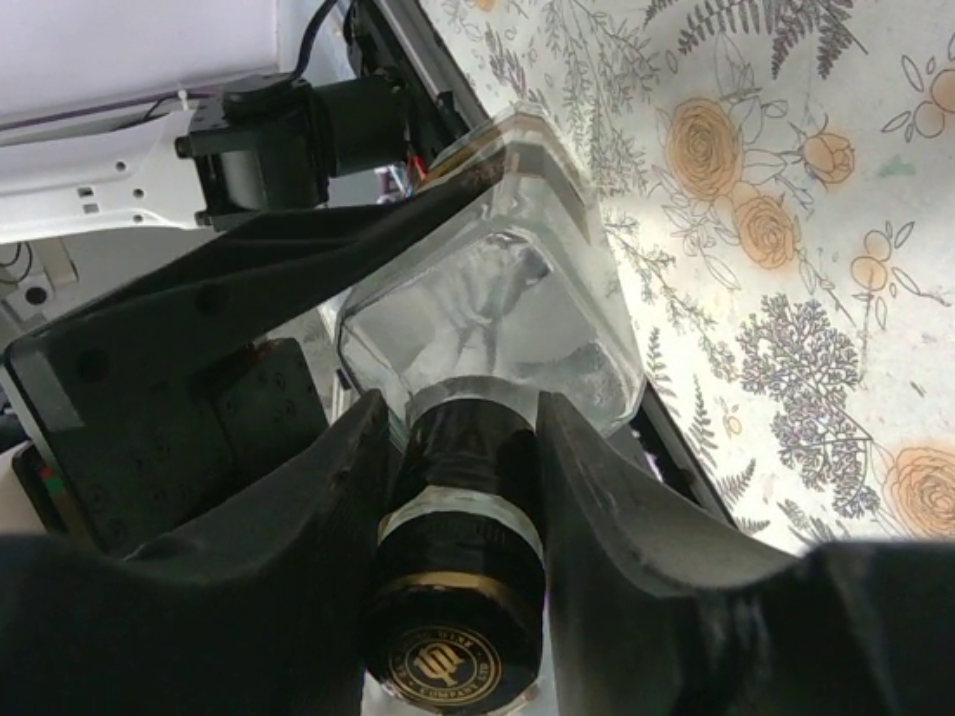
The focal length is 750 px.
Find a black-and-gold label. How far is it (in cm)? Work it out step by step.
Location: (444, 659)
Endpoints: (390, 665), (500, 665)
Size in pixels = 500 − 390 = 110 px
Physical size ≈ 1.5 cm
Depth = focal length × physical size ÷ size in pixels = 750 × 1.5 ÷ 110 = 10.2 cm
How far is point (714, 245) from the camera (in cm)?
29.8
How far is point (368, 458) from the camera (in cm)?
11.3
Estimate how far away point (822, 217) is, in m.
0.247
